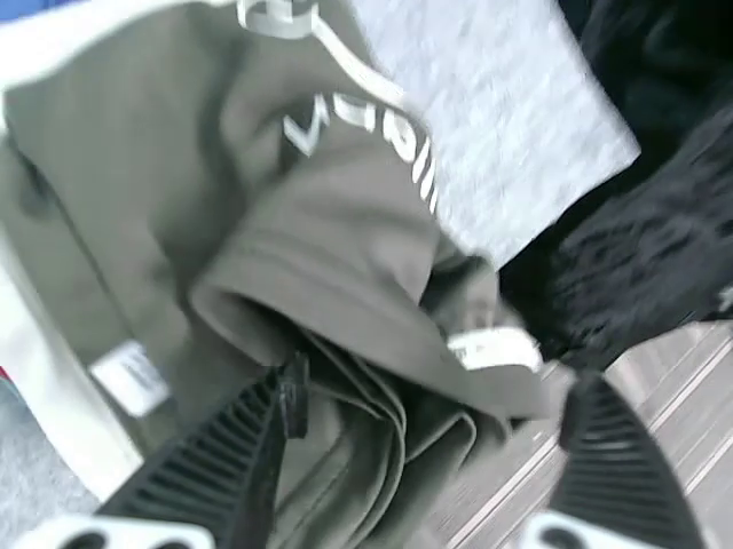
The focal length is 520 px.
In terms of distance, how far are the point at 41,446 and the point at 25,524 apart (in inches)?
1.40

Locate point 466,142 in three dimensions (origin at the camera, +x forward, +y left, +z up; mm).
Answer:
(279, -57, 68)

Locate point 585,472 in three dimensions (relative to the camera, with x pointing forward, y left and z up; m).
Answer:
(0.083, -0.036, -0.032)

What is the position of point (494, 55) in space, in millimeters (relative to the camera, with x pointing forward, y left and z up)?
(279, -71, 114)

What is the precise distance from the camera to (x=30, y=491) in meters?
0.224

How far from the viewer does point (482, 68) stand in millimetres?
276

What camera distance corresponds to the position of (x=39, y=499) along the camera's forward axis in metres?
0.226

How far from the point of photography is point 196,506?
8.1cm

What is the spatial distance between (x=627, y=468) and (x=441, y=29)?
23.8 cm

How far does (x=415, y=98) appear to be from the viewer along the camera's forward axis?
0.264 meters

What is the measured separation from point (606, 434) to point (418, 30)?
0.738ft

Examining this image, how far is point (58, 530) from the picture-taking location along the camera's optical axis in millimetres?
70

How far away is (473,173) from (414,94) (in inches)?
2.11

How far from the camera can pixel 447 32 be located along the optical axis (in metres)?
0.266

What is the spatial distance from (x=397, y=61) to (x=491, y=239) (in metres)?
0.108

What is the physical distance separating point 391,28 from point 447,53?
0.108ft

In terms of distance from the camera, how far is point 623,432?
92mm

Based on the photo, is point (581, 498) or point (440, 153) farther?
point (440, 153)

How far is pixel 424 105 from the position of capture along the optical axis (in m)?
0.267
